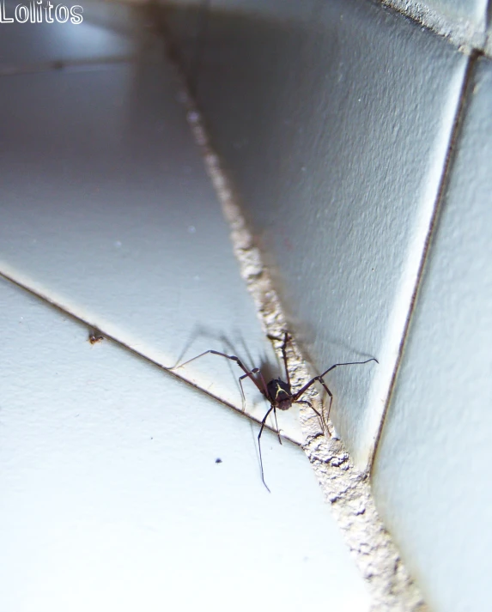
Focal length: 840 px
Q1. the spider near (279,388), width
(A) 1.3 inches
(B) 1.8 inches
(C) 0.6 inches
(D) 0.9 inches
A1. B

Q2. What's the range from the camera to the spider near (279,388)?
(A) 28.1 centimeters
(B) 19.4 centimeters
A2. B

